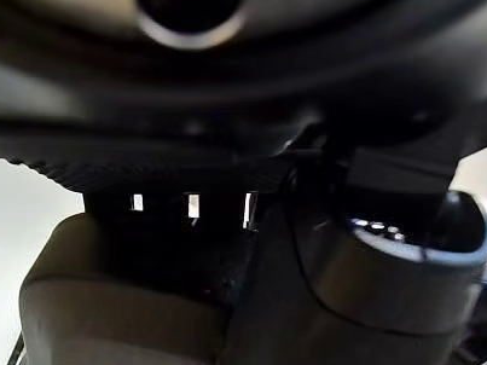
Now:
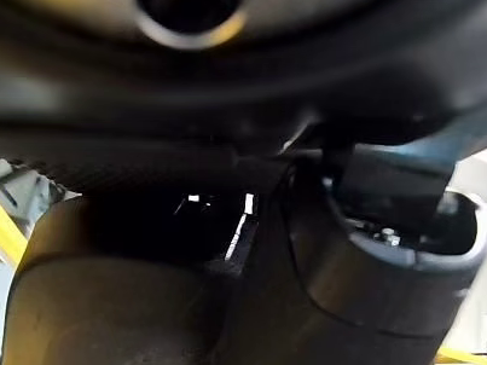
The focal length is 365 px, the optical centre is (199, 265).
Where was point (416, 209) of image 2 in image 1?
on the gripper
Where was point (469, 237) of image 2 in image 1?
on the gripper
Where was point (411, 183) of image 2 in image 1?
on the gripper
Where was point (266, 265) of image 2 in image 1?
on the gripper
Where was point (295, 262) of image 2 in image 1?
on the gripper
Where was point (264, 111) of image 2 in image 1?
on the gripper
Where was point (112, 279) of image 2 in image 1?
moved
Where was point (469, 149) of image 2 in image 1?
on the gripper
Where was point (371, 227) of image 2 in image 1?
on the gripper
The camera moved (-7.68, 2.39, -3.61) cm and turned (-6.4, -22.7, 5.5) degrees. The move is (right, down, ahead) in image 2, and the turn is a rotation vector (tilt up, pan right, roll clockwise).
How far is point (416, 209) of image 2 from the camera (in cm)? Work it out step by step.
In image 1: it moves with the camera, so can't triangulate
Depth ≈ 6.6 cm
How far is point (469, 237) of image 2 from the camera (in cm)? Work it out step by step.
In image 1: it moves with the camera, so can't triangulate
Depth ≈ 7.0 cm
